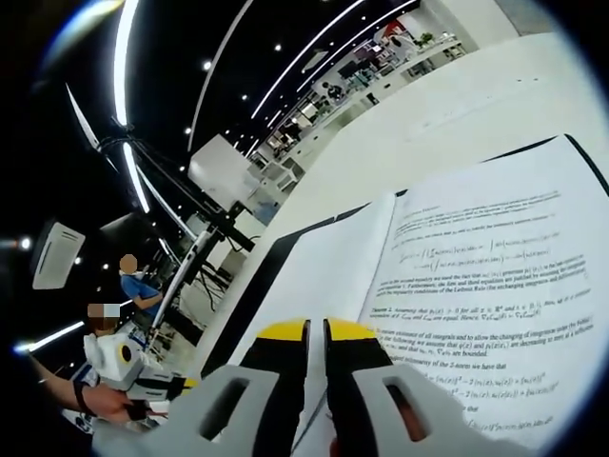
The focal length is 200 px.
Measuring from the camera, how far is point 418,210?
151mm

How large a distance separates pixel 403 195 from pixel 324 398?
0.184m

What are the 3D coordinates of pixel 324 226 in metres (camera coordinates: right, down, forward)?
(0.017, -0.011, 0.297)

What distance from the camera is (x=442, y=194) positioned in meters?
0.138

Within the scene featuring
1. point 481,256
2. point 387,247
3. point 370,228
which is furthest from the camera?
point 370,228

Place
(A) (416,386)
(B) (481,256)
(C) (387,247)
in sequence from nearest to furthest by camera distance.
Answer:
(A) (416,386) → (B) (481,256) → (C) (387,247)

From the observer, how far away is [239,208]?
4.257m

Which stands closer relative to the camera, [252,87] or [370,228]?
[370,228]

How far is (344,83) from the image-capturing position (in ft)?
14.076

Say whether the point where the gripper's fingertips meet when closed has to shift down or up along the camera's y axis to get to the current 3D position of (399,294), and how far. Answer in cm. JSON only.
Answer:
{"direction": "up", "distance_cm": 2.3}

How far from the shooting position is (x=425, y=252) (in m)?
0.120

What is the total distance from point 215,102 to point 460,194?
181.32 inches

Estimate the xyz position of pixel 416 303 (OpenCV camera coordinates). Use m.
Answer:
(0.061, 0.041, 0.102)

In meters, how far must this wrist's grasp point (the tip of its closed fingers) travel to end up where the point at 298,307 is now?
0.076

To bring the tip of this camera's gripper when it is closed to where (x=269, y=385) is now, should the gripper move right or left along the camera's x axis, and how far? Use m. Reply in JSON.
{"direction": "left", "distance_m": 0.018}

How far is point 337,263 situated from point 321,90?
5860 millimetres

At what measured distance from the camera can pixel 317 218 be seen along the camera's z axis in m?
0.341

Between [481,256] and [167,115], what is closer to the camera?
[481,256]

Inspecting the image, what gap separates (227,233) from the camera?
55.2 centimetres

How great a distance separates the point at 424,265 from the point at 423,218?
4.4 centimetres

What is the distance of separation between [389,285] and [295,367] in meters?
0.088

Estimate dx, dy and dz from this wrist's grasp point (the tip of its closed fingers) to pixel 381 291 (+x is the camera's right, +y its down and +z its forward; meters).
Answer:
(0.043, -0.021, 0.004)

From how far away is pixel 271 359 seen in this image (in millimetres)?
66

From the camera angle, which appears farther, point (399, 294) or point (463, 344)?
point (399, 294)

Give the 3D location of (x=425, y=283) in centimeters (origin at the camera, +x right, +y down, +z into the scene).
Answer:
(6.8, 3.0, 10.5)

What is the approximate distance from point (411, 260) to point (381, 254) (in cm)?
3.2

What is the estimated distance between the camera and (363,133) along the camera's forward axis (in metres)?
0.526
